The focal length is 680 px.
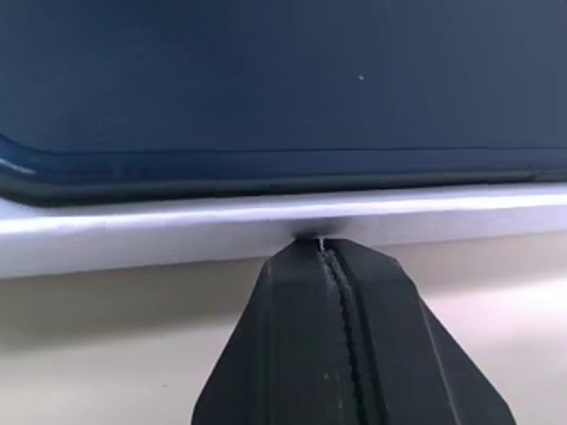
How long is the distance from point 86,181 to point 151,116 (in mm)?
13

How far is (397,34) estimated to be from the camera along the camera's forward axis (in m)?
0.114

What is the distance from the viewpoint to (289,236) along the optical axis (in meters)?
0.097

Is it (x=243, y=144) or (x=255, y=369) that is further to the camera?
(x=243, y=144)

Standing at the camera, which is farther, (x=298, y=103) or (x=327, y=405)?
(x=298, y=103)

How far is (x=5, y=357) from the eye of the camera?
0.091 metres

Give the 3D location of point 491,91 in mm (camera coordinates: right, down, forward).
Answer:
(36, -21, 119)

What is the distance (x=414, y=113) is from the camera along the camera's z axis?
0.108 metres

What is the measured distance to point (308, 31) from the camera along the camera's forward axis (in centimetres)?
10.5

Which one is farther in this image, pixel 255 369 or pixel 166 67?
pixel 166 67

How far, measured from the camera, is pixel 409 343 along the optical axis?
69 millimetres

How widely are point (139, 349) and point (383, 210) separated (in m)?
0.041

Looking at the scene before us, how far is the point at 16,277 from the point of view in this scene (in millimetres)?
92

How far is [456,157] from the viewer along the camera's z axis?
0.108m

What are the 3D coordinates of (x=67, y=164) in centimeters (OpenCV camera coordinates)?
(-2.6, -0.6, 8.1)

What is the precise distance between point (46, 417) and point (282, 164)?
0.048 m

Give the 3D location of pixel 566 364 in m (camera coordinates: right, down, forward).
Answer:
(0.055, 0.030, 0.132)

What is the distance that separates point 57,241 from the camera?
83mm
